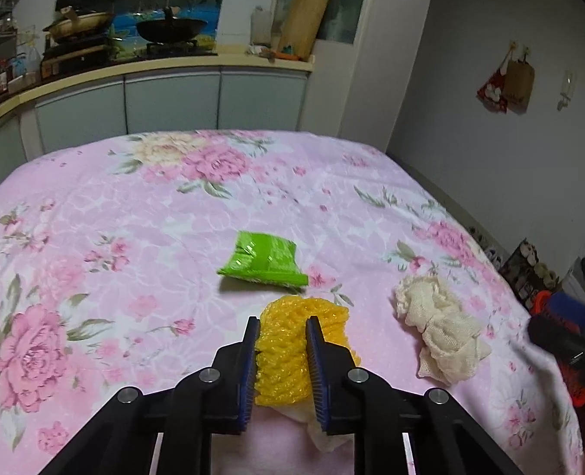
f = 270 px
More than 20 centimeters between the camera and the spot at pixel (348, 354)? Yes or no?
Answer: no
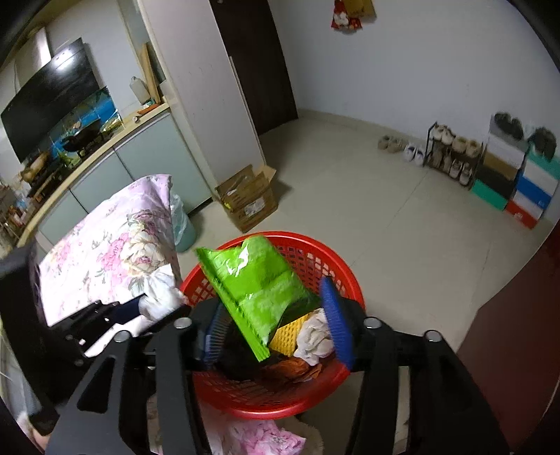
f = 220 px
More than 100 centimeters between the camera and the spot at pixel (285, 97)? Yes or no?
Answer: yes
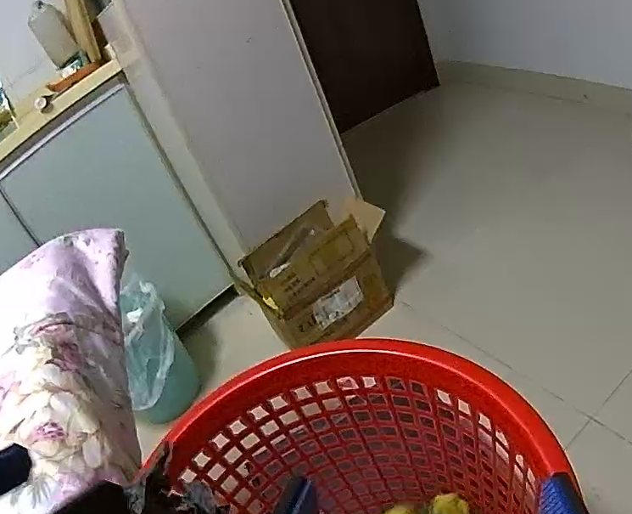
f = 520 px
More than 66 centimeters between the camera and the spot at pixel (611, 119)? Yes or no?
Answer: yes
